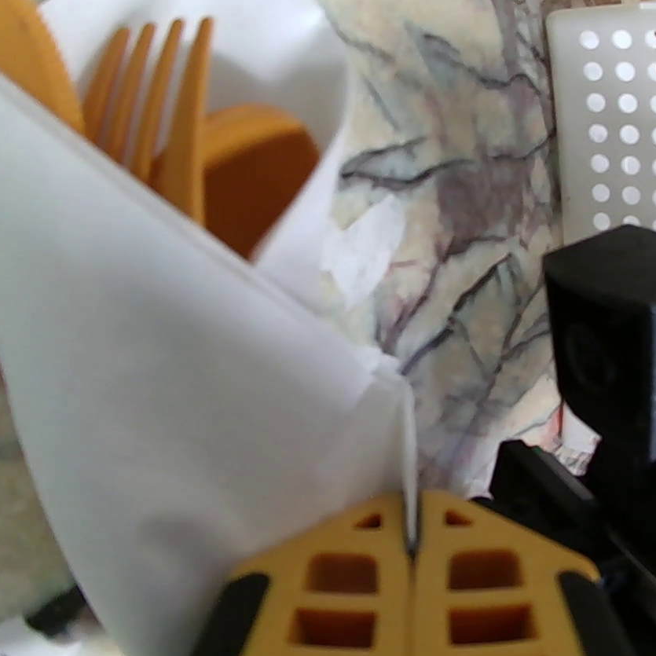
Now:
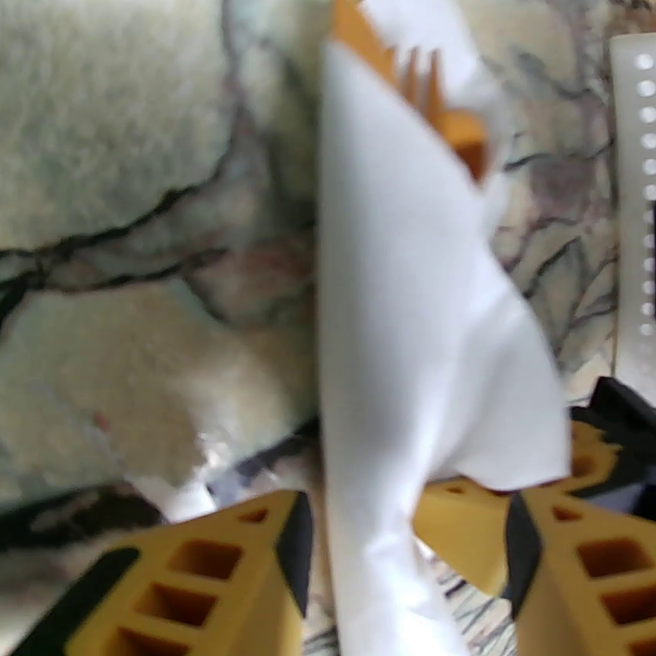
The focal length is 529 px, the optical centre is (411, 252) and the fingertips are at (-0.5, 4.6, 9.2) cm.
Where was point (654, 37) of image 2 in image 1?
[601, 11]
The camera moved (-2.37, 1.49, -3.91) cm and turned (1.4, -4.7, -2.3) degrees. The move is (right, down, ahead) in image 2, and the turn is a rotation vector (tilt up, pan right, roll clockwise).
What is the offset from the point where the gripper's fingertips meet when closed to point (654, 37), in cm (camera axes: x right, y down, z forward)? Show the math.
Match in image 1: (601, 11)
Lens distortion: too large to triangulate
Depth by eye ≈ 23.8 cm
Right of the camera ≈ 12.9 cm
Down from the camera ≈ -11.4 cm
Offset = (right, down, depth) − fingertips = (12.9, -11.4, 23.8) − (-0.5, 4.6, 9.2) = (13.4, -16.0, 14.6) cm
Between the fingers? no
